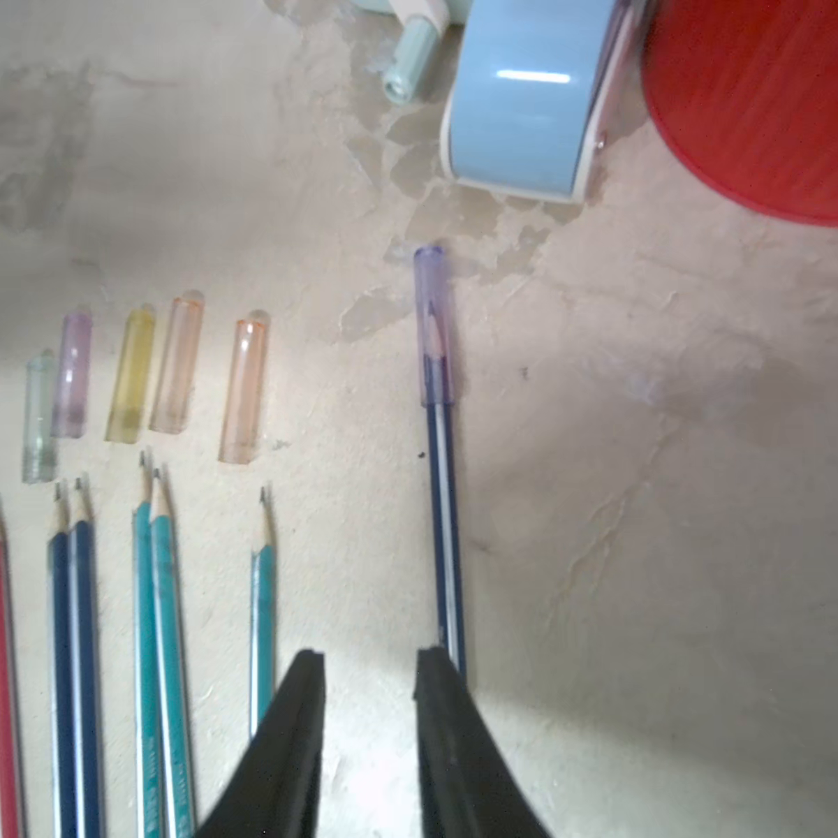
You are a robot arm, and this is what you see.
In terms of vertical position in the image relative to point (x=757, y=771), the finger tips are further up.
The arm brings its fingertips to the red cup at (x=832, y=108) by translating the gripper 9 centimetres to the right, 10 centimetres up and 5 centimetres forward.
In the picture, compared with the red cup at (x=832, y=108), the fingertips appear lower.
